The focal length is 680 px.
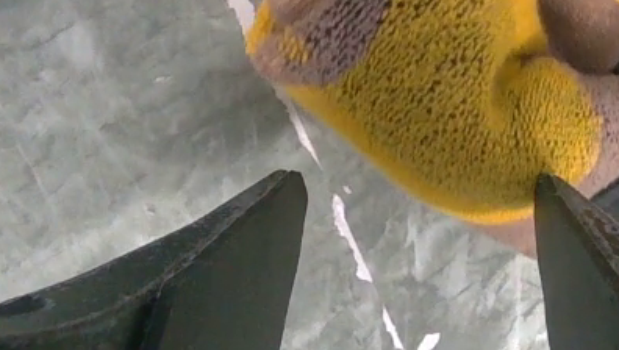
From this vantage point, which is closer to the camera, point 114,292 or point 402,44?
point 114,292

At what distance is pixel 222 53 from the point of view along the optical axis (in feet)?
0.564

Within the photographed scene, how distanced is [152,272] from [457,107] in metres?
0.071

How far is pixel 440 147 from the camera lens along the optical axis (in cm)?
14.2

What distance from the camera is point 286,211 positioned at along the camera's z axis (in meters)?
0.138

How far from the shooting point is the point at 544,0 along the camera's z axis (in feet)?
0.543

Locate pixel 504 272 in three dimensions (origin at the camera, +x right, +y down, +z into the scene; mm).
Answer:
(66, 33, 224)

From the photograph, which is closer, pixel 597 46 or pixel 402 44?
pixel 402 44

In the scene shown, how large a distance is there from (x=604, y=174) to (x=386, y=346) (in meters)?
0.093

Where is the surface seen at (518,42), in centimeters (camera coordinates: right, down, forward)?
(4.6, -2.9, 14.2)

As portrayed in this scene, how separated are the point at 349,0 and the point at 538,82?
0.150 feet

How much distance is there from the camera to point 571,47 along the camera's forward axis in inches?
6.78

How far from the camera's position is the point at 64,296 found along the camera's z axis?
9.0 centimetres

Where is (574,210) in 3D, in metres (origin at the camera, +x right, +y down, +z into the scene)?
(0.046, 0.006, 0.111)

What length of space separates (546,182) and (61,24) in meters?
0.110

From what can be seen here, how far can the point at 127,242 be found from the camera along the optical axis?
17.8 cm

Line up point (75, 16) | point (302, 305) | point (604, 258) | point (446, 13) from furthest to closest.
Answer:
point (302, 305) → point (75, 16) → point (446, 13) → point (604, 258)

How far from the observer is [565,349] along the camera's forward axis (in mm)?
110

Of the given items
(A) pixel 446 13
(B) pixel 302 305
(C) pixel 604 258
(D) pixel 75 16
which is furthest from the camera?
(B) pixel 302 305

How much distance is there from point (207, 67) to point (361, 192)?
2.23 inches

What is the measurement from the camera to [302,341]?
8.02 inches

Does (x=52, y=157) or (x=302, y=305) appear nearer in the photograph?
(x=52, y=157)

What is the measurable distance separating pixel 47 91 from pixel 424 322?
0.128 metres
